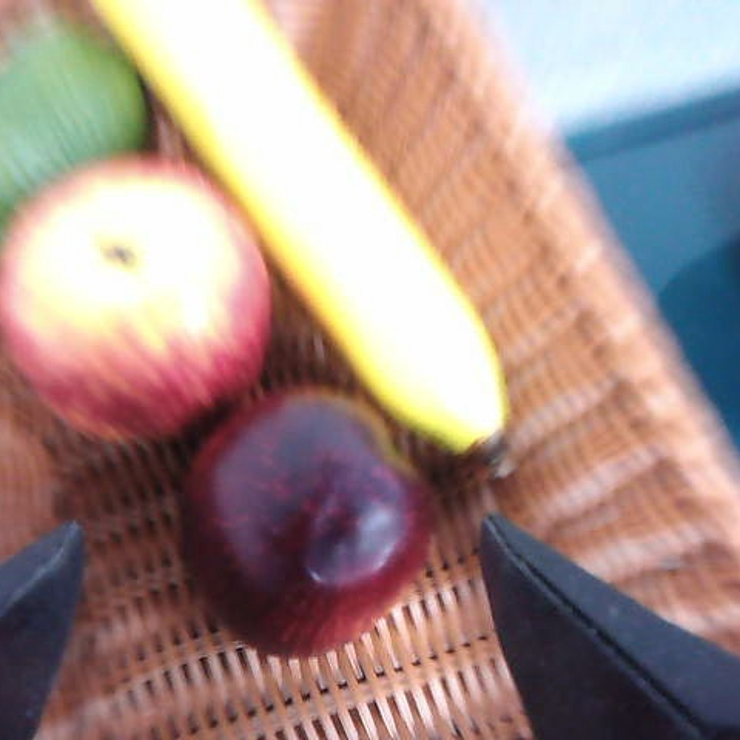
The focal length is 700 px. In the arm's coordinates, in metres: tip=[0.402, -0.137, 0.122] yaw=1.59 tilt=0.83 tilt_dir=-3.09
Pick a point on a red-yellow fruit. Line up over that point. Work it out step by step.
Red-yellow fruit: at (131, 293)
Where the gripper would land: (296, 571)
Offset right in the picture ≈ -0.037 m
Offset up in the picture ≈ 0.061 m
Picture right, in the arm's axes = (cos(yaw), sin(yaw)) = (cos(1.59), sin(1.59)) = (-0.019, 1.000)
Picture up, in the arm's axes = (-sin(yaw), cos(yaw)) = (-1.000, -0.019)
Move = offset right · picture right + offset up · picture up = -0.037 · (-0.019, 1.000) + 0.061 · (-1.000, -0.019) = (-0.060, -0.038) m
Target = tip + move = (0.402, -0.137) + (-0.060, -0.038) = (0.342, -0.175) m
Length of the move = √((-0.060)² + (-0.038)²) = 0.071 m
Lined up before the move (within 0.02 m)? 0.071 ≥ 0.02, so no
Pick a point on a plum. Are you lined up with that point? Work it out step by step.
Plum: at (304, 532)
Where the gripper would land: (296, 571)
Offset right in the picture ≈ 0.002 m
Offset up in the picture ≈ 0.008 m
Picture right, in the arm's axes = (cos(yaw), sin(yaw)) = (cos(1.59), sin(1.59)) = (-0.019, 1.000)
Picture up, in the arm's axes = (-sin(yaw), cos(yaw)) = (-1.000, -0.019)
Move = offset right · picture right + offset up · picture up = 0.002 · (-0.019, 1.000) + 0.008 · (-1.000, -0.019) = (-0.008, 0.002) m
Target = tip + move = (0.402, -0.137) + (-0.008, 0.002) = (0.394, -0.135) m
Length of the move = √((-0.008)² + 0.002²) = 0.008 m
Lined up (within 0.02 m)? 0.008 < 0.02, so yes
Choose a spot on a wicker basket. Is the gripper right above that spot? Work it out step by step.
Wicker basket: at (581, 463)
Where the gripper would land: (296, 571)
Offset right in the picture ≈ 0.075 m
Offset up in the picture ≈ 0.033 m
Picture right, in the arm's axes = (cos(yaw), sin(yaw)) = (cos(1.59), sin(1.59)) = (-0.019, 1.000)
Picture up, in the arm's axes = (-sin(yaw), cos(yaw)) = (-1.000, -0.019)
Move = offset right · picture right + offset up · picture up = 0.075 · (-0.019, 1.000) + 0.033 · (-1.000, -0.019) = (-0.034, 0.074) m
Target = tip + move = (0.402, -0.137) + (-0.034, 0.074) = (0.368, -0.063) m
Length of the move = √((-0.034)² + 0.074²) = 0.081 m
Lined up (within 0.02 m)? 0.081 ≥ 0.02, so no
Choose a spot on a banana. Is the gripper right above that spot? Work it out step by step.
Banana: at (304, 201)
Where the gripper would land: (296, 571)
Offset right in the picture ≈ 0.004 m
Offset up in the picture ≈ 0.103 m
Picture right, in the arm's axes = (cos(yaw), sin(yaw)) = (cos(1.59), sin(1.59)) = (-0.019, 1.000)
Picture up, in the arm's axes = (-sin(yaw), cos(yaw)) = (-1.000, -0.019)
Move = offset right · picture right + offset up · picture up = 0.004 · (-0.019, 1.000) + 0.103 · (-1.000, -0.019) = (-0.103, 0.002) m
Target = tip + move = (0.402, -0.137) + (-0.103, 0.002) = (0.299, -0.135) m
Length of the move = √((-0.103)² + 0.002²) = 0.103 m
Lined up (within 0.02 m)? 0.103 ≥ 0.02, so no
